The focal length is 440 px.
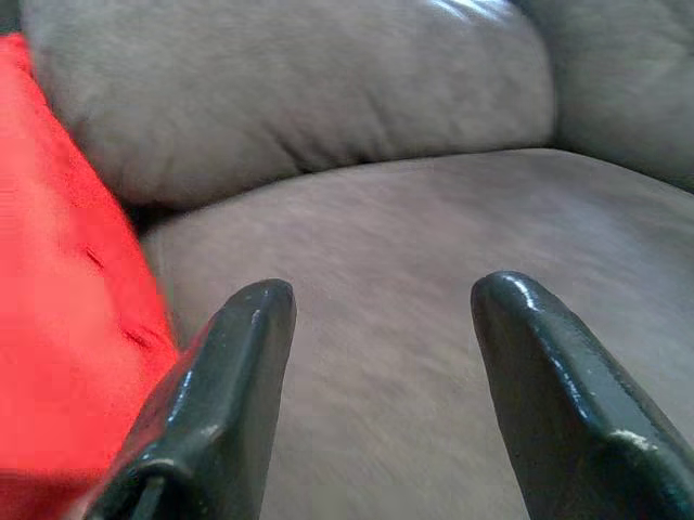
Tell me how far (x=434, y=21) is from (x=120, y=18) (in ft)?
1.056

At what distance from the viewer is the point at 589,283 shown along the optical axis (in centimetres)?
26.4

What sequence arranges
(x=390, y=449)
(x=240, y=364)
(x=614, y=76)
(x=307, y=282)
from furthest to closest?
(x=614, y=76) > (x=307, y=282) > (x=390, y=449) > (x=240, y=364)

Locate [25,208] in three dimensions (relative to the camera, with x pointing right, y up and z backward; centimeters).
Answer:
(-16.8, 2.4, -22.8)

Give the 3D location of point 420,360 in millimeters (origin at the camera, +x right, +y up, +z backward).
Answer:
(36, -52, -218)

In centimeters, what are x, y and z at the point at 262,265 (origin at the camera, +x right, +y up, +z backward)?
(-5.5, -0.7, -28.7)

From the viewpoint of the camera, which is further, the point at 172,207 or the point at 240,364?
the point at 172,207

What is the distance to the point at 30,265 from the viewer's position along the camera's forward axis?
0.205m

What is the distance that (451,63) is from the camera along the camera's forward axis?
0.475 meters

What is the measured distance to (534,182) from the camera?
393 mm

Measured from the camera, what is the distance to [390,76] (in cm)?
42.5

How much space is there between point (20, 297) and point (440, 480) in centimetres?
19.7

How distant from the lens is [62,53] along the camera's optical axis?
32.0cm

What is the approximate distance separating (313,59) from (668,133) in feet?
1.282

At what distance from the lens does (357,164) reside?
0.424 metres

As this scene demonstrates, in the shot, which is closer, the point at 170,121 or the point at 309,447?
the point at 309,447

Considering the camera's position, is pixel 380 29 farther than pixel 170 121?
Yes

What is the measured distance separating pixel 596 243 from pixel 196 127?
0.301 meters

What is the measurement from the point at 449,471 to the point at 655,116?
49.0cm

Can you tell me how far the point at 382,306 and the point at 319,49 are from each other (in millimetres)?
257

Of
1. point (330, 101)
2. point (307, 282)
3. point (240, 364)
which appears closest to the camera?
point (240, 364)

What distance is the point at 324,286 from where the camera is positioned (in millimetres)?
265

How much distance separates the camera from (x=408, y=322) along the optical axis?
0.779ft
